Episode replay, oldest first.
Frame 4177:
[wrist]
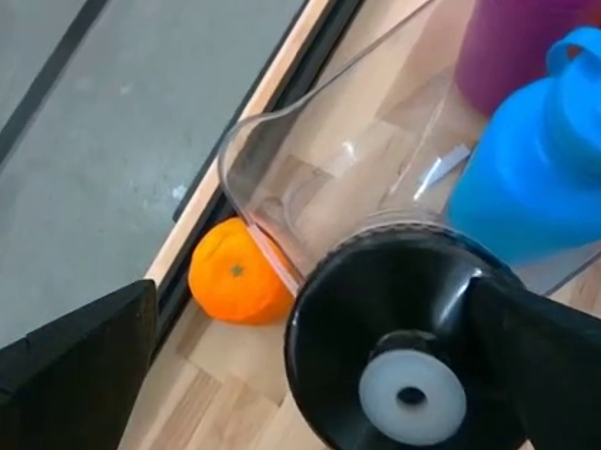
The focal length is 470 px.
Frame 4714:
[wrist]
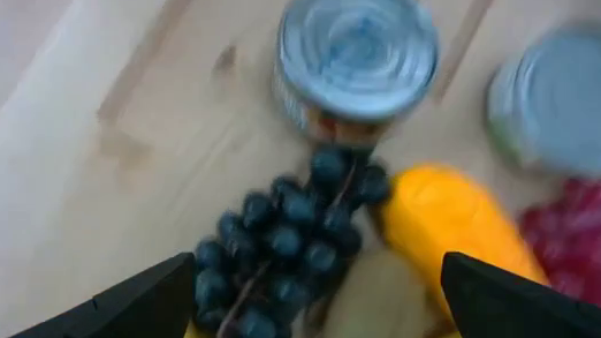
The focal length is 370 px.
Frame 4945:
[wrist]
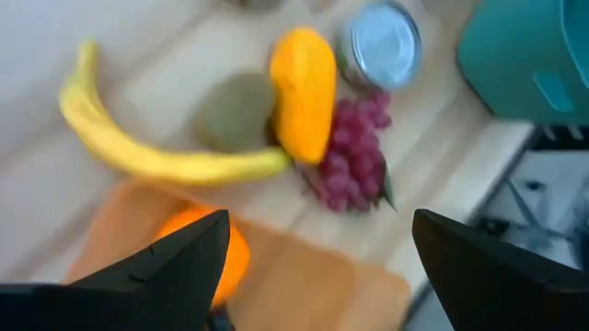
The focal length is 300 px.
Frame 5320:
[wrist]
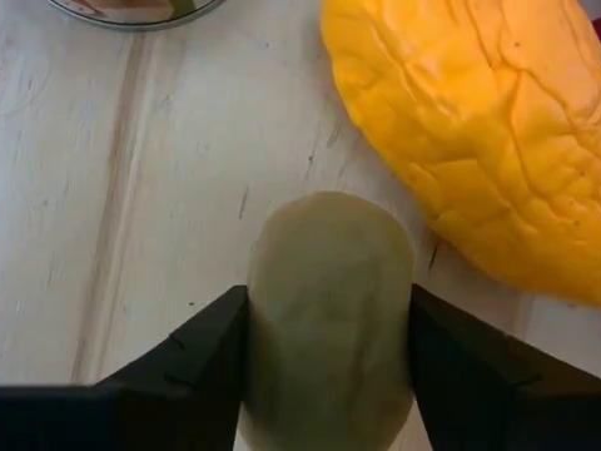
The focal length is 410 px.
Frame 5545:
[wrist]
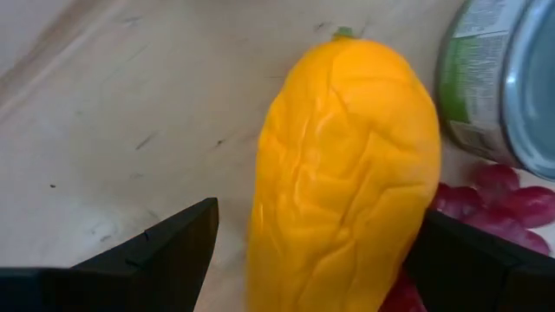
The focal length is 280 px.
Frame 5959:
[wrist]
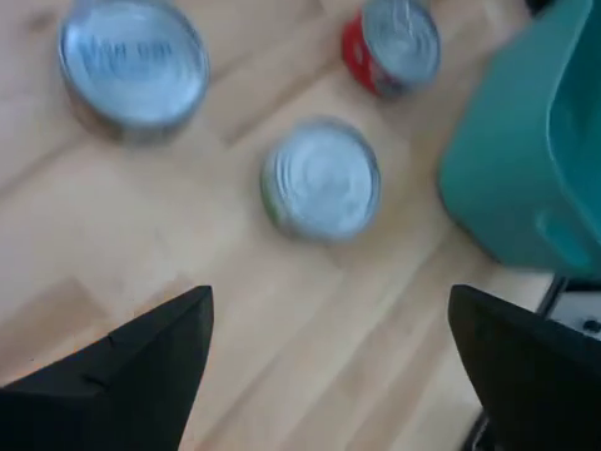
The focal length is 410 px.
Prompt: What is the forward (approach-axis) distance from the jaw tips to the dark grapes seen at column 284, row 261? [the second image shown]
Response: About 0.063 meters.

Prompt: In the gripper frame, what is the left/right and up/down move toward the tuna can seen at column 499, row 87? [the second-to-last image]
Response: About 0.064 meters right and 0.046 meters up.

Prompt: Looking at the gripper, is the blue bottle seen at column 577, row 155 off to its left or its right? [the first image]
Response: My answer: right.

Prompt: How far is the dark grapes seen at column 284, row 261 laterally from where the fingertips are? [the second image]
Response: Maybe 0.012 meters left.

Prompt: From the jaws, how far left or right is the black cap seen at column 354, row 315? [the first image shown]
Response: Close to 0.009 meters right.

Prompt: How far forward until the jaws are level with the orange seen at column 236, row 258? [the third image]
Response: Estimated 0.083 meters.

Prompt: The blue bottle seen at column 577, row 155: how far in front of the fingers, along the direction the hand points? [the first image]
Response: 0.055 meters more.

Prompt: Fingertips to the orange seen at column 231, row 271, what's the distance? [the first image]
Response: About 0.187 meters.

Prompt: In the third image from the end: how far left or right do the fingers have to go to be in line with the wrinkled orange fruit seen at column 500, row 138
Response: Probably 0.034 meters right.

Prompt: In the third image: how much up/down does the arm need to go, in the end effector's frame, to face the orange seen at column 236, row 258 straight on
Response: 0.079 meters down in the tool frame.

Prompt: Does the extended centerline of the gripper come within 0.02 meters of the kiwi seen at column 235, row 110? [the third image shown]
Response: nope

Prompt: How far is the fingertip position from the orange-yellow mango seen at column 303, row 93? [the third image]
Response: 0.146 meters from the fingertips.

